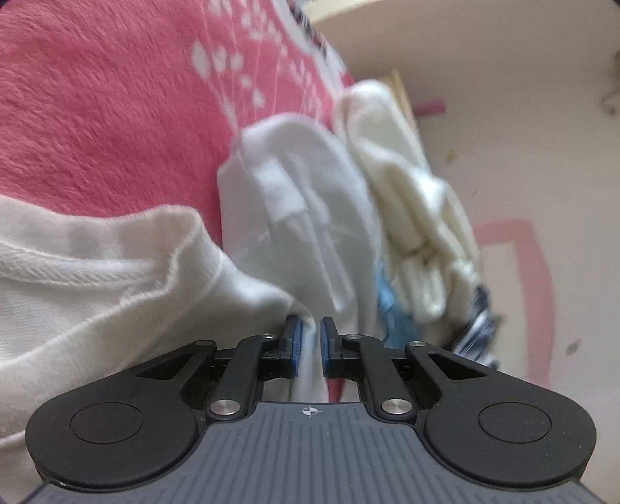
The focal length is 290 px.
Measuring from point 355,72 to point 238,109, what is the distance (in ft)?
4.489

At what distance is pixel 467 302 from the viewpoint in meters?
0.327

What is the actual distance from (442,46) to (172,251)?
5.033ft

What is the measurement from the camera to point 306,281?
0.525 feet

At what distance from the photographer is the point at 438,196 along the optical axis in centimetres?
31.2

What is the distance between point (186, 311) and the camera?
0.090 metres

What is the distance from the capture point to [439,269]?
1.002 ft

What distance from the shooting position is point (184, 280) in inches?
3.51

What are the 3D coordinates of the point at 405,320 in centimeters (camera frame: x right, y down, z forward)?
(9.7, 6.7, 28.9)

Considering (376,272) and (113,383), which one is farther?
(376,272)

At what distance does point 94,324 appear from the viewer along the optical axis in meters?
0.062

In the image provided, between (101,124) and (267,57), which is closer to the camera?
(101,124)

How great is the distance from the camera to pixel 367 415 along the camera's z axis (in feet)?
0.202

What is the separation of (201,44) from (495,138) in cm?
152.0

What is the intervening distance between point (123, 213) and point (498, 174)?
4.892 feet

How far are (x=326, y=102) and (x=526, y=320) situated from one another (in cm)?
123.7

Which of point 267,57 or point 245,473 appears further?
point 267,57

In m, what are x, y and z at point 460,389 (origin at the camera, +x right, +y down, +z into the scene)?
(0.040, 0.036, 0.066)

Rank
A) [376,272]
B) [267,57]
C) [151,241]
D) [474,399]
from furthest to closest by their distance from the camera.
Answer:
[376,272] → [267,57] → [151,241] → [474,399]

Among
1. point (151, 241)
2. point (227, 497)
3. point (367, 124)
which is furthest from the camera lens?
point (367, 124)

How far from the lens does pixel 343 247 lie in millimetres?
201

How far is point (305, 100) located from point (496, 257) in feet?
3.970

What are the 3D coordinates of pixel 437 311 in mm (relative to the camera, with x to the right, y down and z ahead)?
(133, 58, 288)
